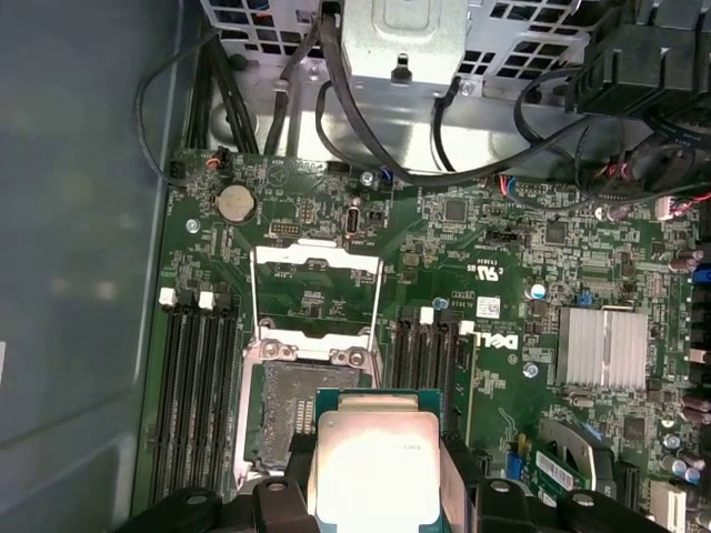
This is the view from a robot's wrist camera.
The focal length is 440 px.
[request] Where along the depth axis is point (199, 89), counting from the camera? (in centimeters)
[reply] That's 26.5 cm.
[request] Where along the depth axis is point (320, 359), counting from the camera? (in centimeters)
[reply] That's 23.9 cm.
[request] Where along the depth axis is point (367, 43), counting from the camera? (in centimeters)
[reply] That's 17.0 cm.
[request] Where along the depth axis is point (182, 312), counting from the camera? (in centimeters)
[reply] That's 23.3 cm.
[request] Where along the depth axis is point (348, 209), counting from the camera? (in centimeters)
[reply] That's 23.5 cm.
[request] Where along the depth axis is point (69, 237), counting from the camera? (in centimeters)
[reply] That's 16.5 cm.
